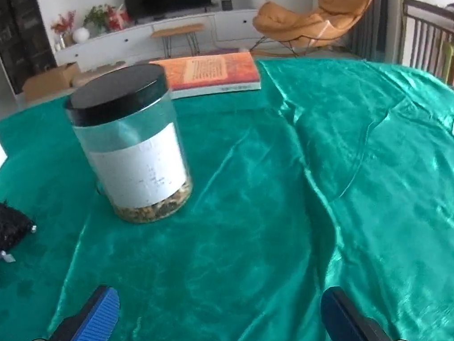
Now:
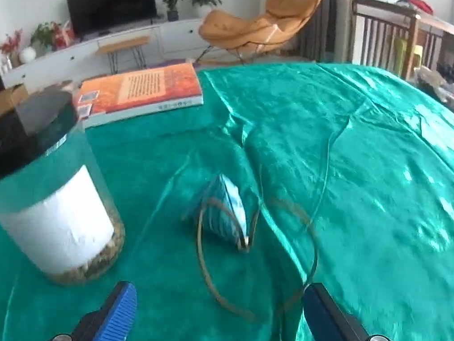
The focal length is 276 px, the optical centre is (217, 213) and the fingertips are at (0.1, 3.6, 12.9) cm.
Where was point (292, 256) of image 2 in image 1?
[329, 211]
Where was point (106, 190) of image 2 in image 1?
[183, 148]
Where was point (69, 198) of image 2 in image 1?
[156, 146]
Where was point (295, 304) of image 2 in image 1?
[328, 246]
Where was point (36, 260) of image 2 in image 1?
[118, 194]
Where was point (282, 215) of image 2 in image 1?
[323, 181]
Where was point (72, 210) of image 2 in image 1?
[158, 155]
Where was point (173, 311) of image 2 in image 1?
[229, 244]
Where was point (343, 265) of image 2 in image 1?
[370, 224]
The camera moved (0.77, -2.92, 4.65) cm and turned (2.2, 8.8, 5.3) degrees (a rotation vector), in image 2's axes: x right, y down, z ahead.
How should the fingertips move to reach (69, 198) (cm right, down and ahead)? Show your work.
In image 1: (156, 146)
Lens distortion: too large to triangulate
Depth ≈ 14.1 cm
Right of the camera ≈ -8.5 cm
Down from the camera ≈ -0.8 cm
From the fingertips = (right, down, depth) − fingertips = (-8.5, -0.8, 14.1) − (0.1, 3.6, 12.9) = (-8.6, -4.4, 1.2) cm
If I closed now, would that point be between the fingertips? no
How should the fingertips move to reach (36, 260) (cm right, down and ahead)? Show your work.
In image 1: (118, 194)
Lens distortion: too large to triangulate
Depth ≈ 15.6 cm
Right of the camera ≈ -12.3 cm
Down from the camera ≈ 3.2 cm
From the fingertips = (right, down, depth) − fingertips = (-12.3, 3.2, 15.6) − (0.1, 3.6, 12.9) = (-12.4, -0.4, 2.7) cm
If I closed now, would that point be between the fingertips? no
